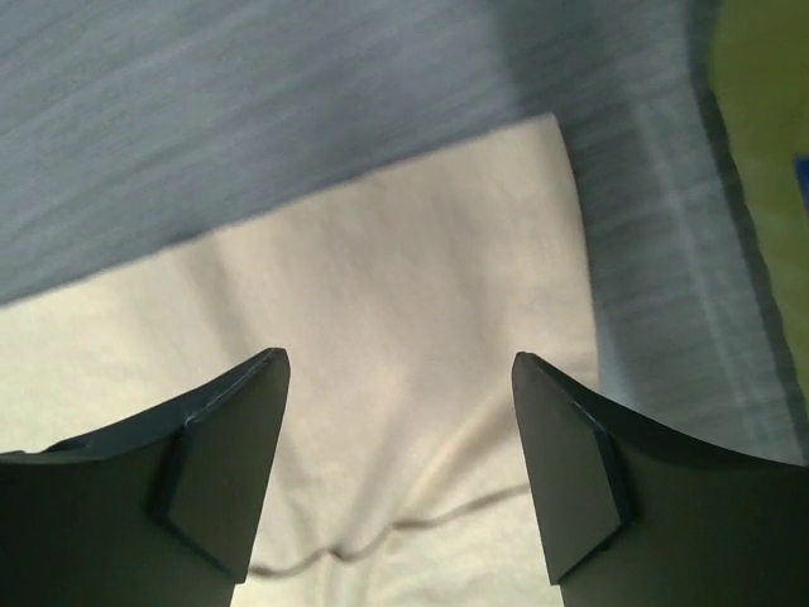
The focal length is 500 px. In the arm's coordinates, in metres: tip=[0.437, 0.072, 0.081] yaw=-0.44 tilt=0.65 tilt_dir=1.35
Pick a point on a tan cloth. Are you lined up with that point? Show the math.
Tan cloth: pixel (402, 281)
Where the gripper would land if lowered straight down: (423, 310)
Error right in the picture ≈ -0.008 m
Error up in the picture ≈ 0.013 m
Picture right, in the arm's axes = (cos(yaw), sin(yaw)) = (cos(-0.44), sin(-0.44)) = (0.905, -0.426)
Picture up, in the arm's axes = (-sin(yaw), cos(yaw)) = (0.426, 0.905)
Move = error right × picture right + error up × picture up = -0.008 × (0.905, -0.426) + 0.013 × (0.426, 0.905) = (-0.002, 0.015) m
New position = tip + move = (0.437, 0.072) + (-0.002, 0.015) = (0.435, 0.087) m
Distance to move = √((-0.002)² + 0.015²) = 0.015 m
Lined up (within 0.02 m)? 0.015 < 0.02, so yes
